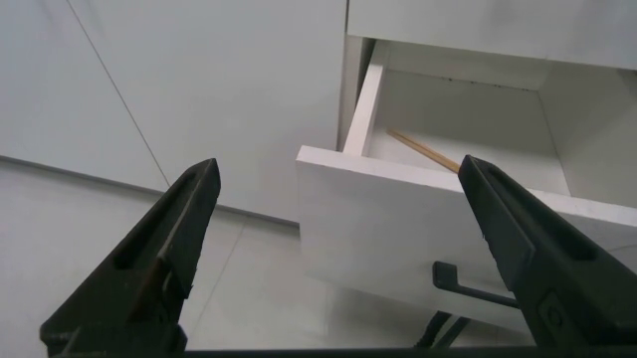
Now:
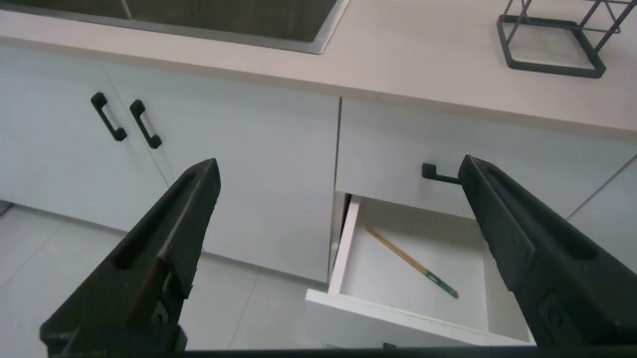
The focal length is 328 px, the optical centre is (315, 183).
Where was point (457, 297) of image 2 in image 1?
hidden
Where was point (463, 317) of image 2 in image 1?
hidden
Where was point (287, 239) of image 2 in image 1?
[275, 154]
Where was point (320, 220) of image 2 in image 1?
[322, 106]
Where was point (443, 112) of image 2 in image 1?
out of view
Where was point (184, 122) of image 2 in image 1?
out of view
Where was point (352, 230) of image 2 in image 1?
[373, 88]
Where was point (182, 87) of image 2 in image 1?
out of view
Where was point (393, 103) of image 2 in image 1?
out of view
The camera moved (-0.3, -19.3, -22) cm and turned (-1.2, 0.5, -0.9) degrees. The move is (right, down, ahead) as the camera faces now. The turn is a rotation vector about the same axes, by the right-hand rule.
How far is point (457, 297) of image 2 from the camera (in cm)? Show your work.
In image 1: hidden, so can't triangulate
Depth by eye ≈ 64.9 cm
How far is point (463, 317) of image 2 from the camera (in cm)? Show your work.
In image 1: hidden, so can't triangulate
Depth by eye ≈ 62.8 cm
